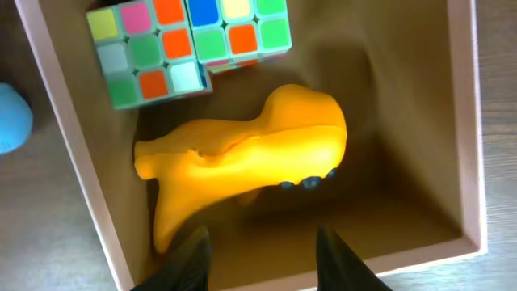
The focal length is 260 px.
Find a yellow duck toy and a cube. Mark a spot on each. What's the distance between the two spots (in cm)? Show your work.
Yellow duck toy: at (218, 158), depth ~ 15.5 cm
Cube: at (174, 39), depth ~ 15.2 cm
Offset in the image plane ~ 7.4 cm
Depth offset = 15.5 - 15.2 = 0.3 cm
Straight-line distance = sqrt(offset in the image plane**2 + depth offset**2) = sqrt(7.4**2 + 0.3**2) = 7.4 cm
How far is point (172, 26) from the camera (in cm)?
15.1
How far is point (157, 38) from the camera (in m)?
0.152
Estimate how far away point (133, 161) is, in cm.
16.9
